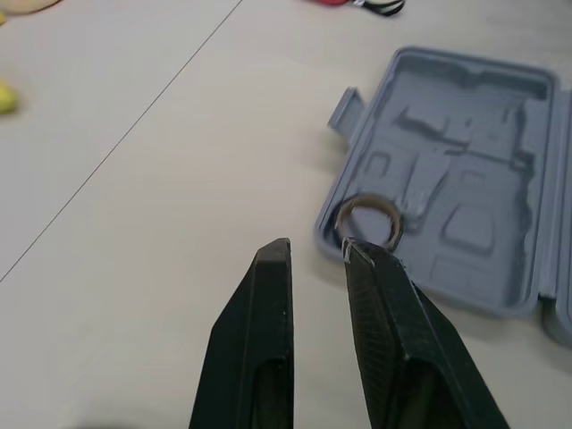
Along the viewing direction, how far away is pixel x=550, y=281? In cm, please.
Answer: 17.7
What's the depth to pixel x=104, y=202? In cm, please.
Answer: 26.1
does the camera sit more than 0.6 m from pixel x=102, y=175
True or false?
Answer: False
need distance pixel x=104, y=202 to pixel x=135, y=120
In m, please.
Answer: 0.086
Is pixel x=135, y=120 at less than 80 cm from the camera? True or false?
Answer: True
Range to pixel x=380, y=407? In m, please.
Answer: 0.067
